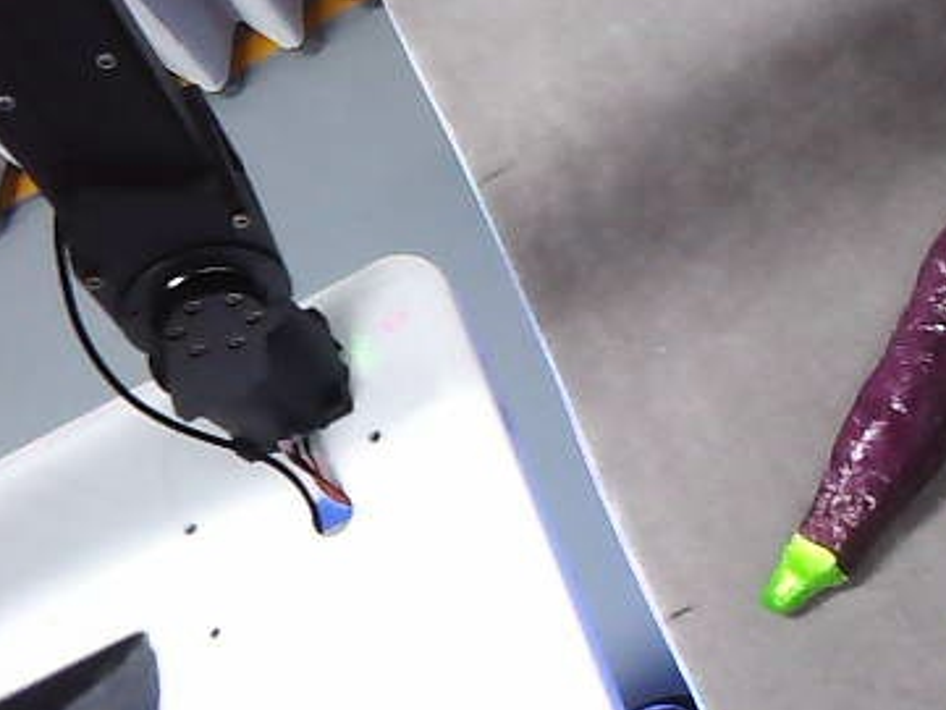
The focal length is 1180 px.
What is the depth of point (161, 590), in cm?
50.4
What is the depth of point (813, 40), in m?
0.502
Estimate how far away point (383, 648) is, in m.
0.462
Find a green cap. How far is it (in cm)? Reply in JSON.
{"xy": [808, 567], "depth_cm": 40.5}
